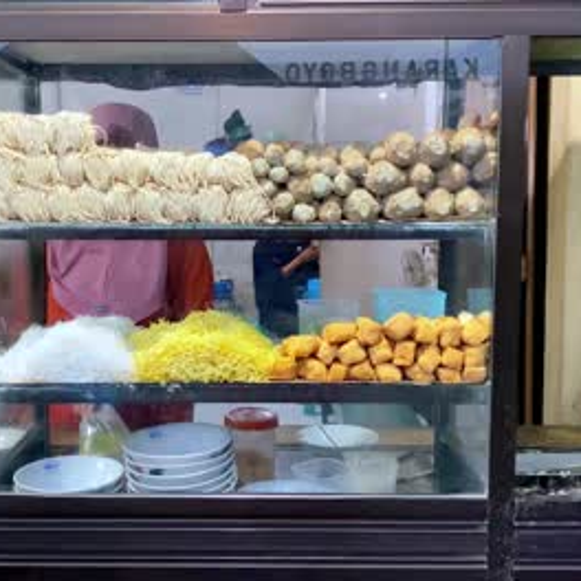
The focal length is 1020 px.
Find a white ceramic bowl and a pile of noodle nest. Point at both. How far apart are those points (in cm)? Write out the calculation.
White ceramic bowl: pixel (69, 476), depth ≈ 170.2 cm
Pile of noodle nest: pixel (104, 177), depth ≈ 167.9 cm
Difference across the image ≈ 50.0 cm
Depth difference = 170.2 - 167.9 = 2.3 cm
Distance = sqrt(difference across the image^2 + depth difference^2) = sqrt(50.0^2 + 2.3^2) = 50.1 cm
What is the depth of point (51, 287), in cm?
197.7
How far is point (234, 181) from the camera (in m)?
1.668
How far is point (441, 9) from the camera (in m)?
1.482
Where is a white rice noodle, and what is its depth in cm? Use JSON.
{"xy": [67, 353], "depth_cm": 168.8}
